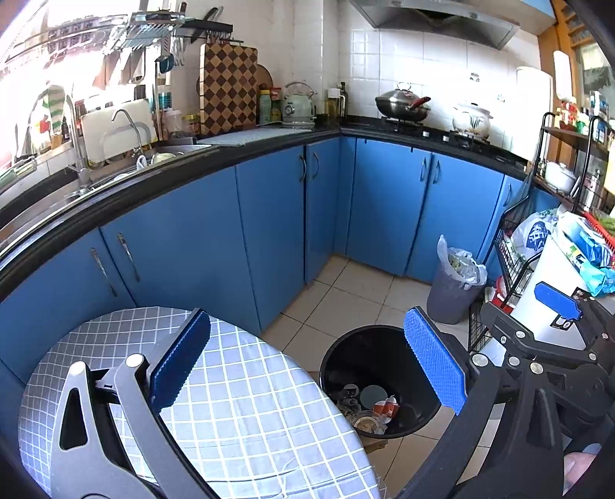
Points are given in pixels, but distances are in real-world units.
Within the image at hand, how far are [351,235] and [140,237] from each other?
114.3 cm

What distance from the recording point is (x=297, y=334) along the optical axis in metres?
1.017

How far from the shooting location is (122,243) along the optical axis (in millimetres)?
350

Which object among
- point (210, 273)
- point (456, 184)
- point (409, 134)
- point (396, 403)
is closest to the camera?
point (396, 403)

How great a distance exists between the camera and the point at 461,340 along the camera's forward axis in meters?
0.926

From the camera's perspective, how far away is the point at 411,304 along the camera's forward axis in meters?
1.166

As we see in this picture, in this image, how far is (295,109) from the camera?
3.816ft

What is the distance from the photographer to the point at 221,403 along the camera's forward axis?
0.748 ft

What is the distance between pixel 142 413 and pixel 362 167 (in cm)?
121.7

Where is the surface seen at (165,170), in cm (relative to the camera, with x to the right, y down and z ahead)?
(-29.4, -16.0, 41.6)

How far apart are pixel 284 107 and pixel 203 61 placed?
601 millimetres

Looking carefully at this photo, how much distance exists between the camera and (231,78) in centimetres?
82.3

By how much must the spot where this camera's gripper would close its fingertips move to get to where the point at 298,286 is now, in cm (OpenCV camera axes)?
(-3.9, 16.7, 105.3)

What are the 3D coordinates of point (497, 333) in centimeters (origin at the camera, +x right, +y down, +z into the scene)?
(12.4, 5.6, 10.9)

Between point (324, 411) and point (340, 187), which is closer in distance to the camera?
point (324, 411)

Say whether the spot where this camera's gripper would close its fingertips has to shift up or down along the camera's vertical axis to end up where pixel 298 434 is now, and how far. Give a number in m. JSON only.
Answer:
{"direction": "down", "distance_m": 0.174}

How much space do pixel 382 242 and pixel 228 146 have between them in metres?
0.971

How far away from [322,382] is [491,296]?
3.470 feet

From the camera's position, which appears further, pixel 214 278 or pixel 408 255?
pixel 408 255

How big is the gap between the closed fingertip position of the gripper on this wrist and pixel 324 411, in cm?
18.6

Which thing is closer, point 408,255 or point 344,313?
point 344,313

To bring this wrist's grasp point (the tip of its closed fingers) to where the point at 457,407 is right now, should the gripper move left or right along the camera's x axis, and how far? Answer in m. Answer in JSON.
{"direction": "right", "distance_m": 0.051}

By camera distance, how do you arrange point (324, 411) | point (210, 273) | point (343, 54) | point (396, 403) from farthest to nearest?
1. point (343, 54)
2. point (210, 273)
3. point (396, 403)
4. point (324, 411)

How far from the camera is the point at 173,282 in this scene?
1.647ft

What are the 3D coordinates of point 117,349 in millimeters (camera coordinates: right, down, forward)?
(-299, 163, 260)

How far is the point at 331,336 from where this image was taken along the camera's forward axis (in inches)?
39.89

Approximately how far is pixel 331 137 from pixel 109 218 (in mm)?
957
